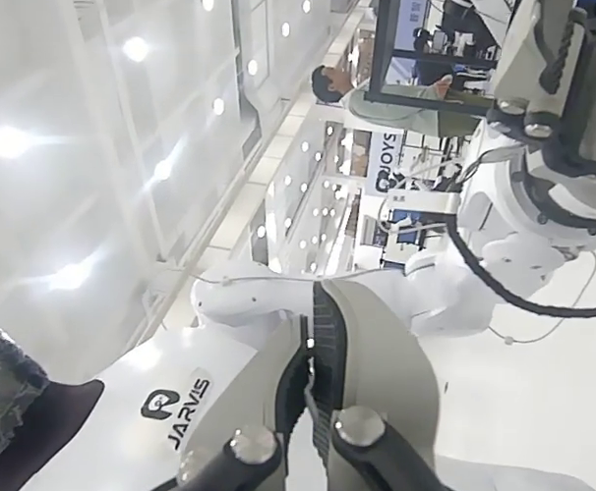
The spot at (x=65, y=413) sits 0.45m from the camera.
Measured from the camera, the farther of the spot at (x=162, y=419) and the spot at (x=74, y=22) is the spot at (x=74, y=22).
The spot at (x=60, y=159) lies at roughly 4.07m from the camera.
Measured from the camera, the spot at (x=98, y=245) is 4.56m away.
